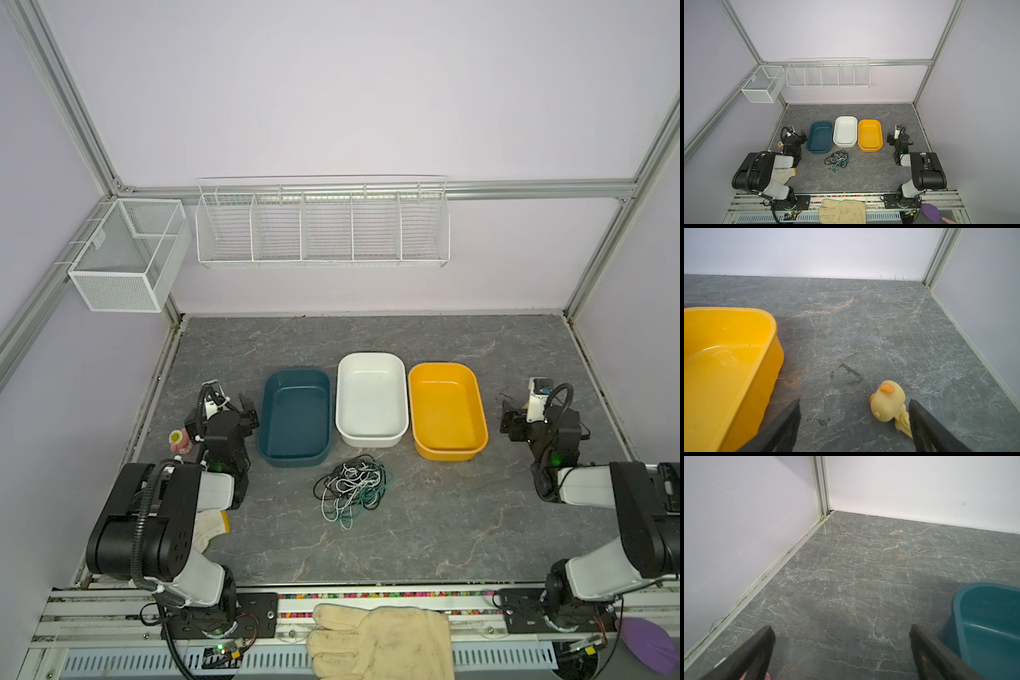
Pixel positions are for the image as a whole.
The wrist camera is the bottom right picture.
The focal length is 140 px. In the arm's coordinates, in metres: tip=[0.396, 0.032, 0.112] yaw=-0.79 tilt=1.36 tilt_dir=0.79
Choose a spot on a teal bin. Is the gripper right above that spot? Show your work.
Teal bin: at (990, 626)
Spot straight below the gripper: (843, 677)
Gap right in the picture ≈ 0.184 m
Gap up in the picture ≈ 0.038 m
Picture right, in the arm's axes = (cos(yaw), sin(yaw)) = (cos(-0.79), sin(-0.79)) = (0.704, -0.710)
Picture up, in the arm's axes = (-sin(yaw), cos(yaw)) = (0.710, 0.704)
Move = gap right · picture right + gap up · picture up = 0.184 · (0.704, -0.710) + 0.038 · (0.710, 0.704) = (0.157, -0.104) m
New position = tip + move = (0.396, 0.032) + (0.157, -0.104) = (0.553, -0.072) m
Length of the move = √(0.157² + (-0.104)²) = 0.188 m
Lined up (within 0.02 m)? 0.188 ≥ 0.02, so no
